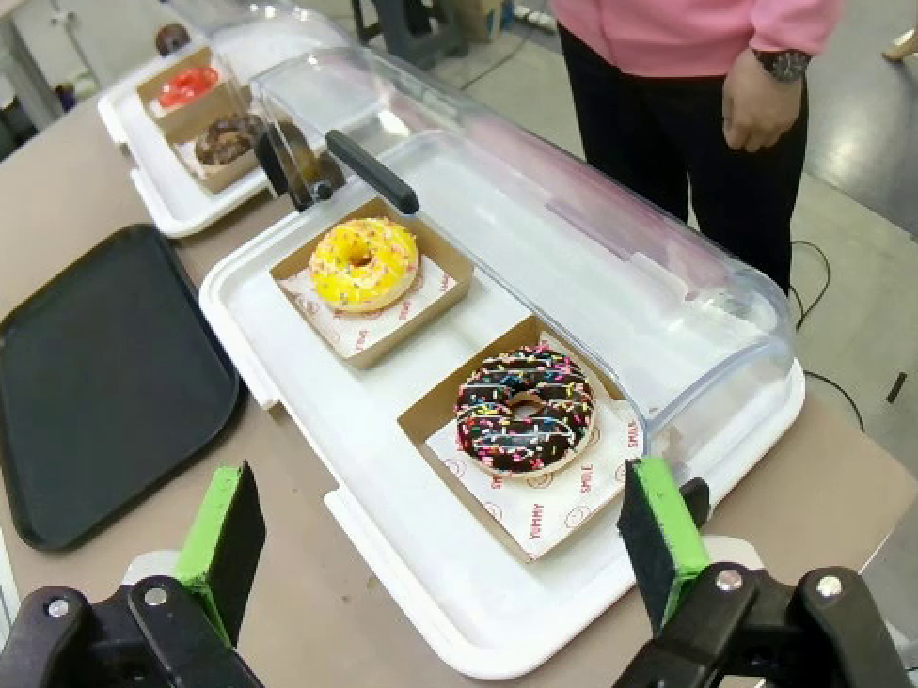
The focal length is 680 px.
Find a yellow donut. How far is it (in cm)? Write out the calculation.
Pixel: (364, 262)
Edges: (309, 265), (418, 265)
Size in the image = 418 - 309 = 109 px
Actual size: about 9.5 cm
Distance = focal length * actual size / size in the image = 680 * 9.5 / 109 = 59.3 cm
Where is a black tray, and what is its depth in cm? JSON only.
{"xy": [113, 384], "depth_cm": 57.7}
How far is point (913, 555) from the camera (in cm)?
106.6
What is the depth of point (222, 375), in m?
0.559
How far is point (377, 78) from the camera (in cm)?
55.2
